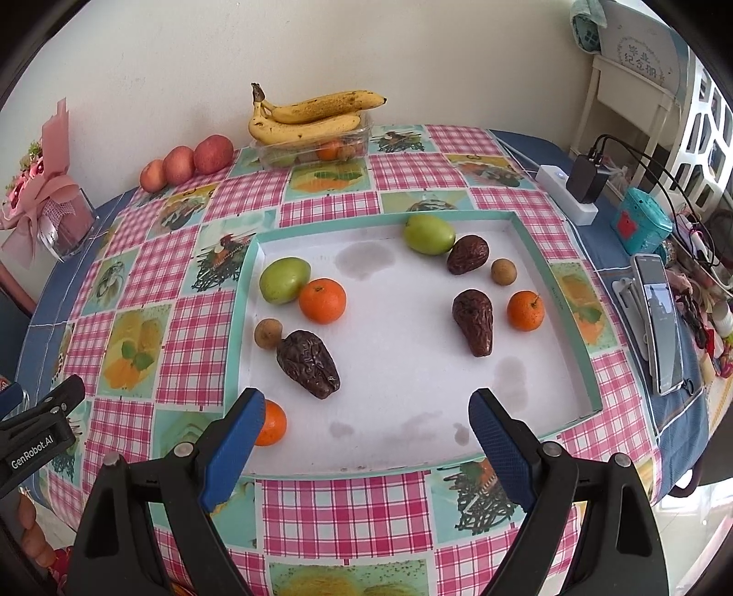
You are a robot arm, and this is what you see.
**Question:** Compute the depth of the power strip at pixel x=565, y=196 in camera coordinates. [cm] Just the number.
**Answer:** 30.8

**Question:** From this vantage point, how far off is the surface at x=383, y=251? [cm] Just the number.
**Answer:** 28.4

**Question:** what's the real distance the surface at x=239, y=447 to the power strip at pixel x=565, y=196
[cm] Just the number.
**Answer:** 46.0

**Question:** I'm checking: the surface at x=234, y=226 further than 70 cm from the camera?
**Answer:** No.

